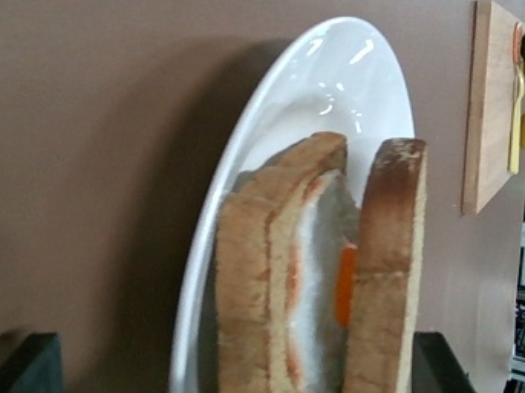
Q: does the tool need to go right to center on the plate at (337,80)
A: yes
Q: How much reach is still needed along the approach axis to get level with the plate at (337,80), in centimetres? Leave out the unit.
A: 10.7
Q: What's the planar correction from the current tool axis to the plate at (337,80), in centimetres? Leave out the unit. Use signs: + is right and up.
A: [3.8, 7.1]
